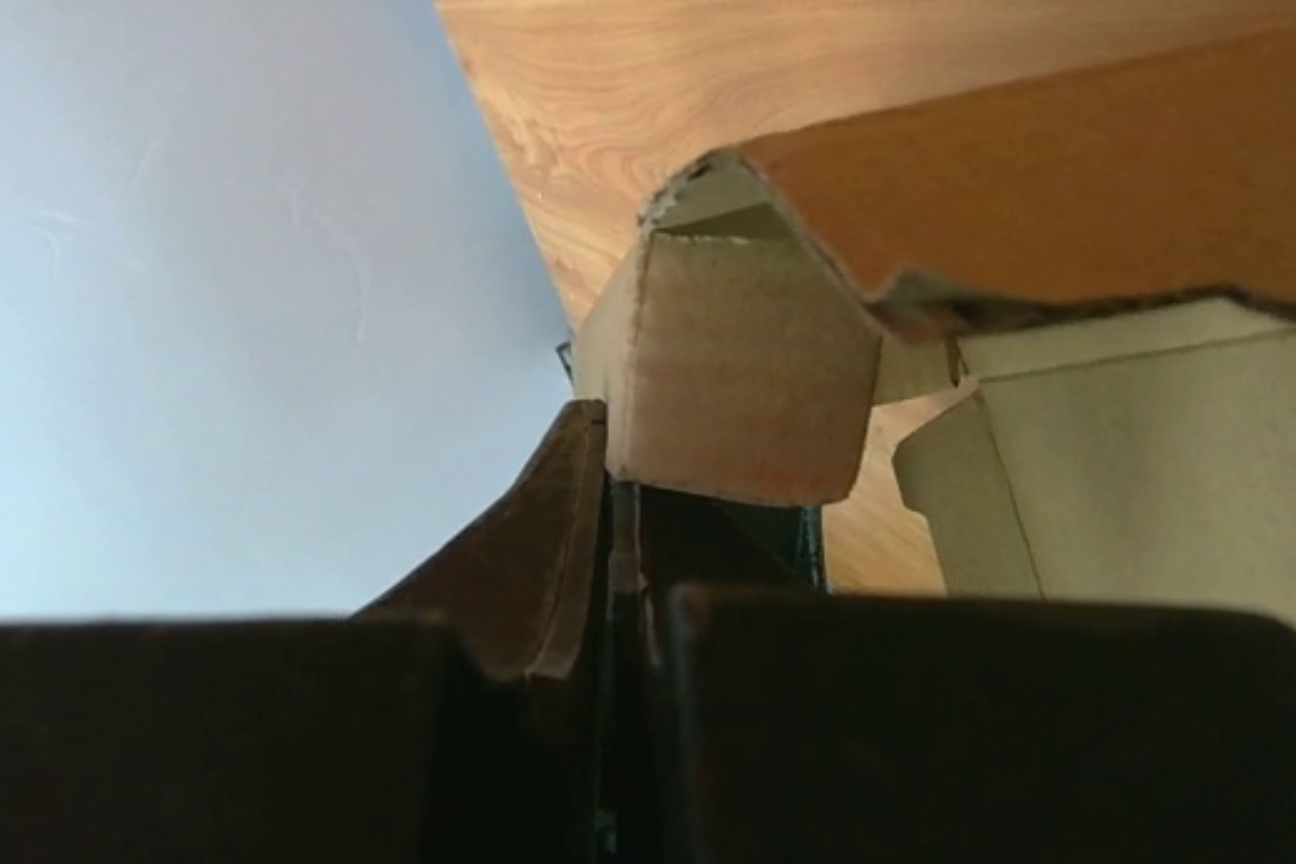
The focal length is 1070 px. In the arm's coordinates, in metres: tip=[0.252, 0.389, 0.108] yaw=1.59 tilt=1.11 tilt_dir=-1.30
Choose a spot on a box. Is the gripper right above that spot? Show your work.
Box: pixel (1267, 269)
Where the gripper would land: (1078, 179)
Offset right in the picture ≈ 0.040 m
Offset up in the picture ≈ 0.078 m (measured in the arm's xy plane; from this camera angle, the point appears below the landing spot)
Picture right, in the arm's axes = (cos(yaw), sin(yaw)) = (cos(1.59), sin(1.59)) = (-0.019, 1.000)
Picture up, in the arm's axes = (-sin(yaw), cos(yaw)) = (-1.000, -0.019)
Move = offset right × picture right + offset up × picture up = 0.040 × (-0.019, 1.000) + 0.078 × (-1.000, -0.019) = (-0.079, 0.039) m
Target = tip + move = (0.252, 0.389) + (-0.079, 0.039) = (0.173, 0.428) m
Distance to move = √((-0.079)² + 0.039²) = 0.088 m
Lined up (within 0.02 m)? 0.088 ≥ 0.02, so no
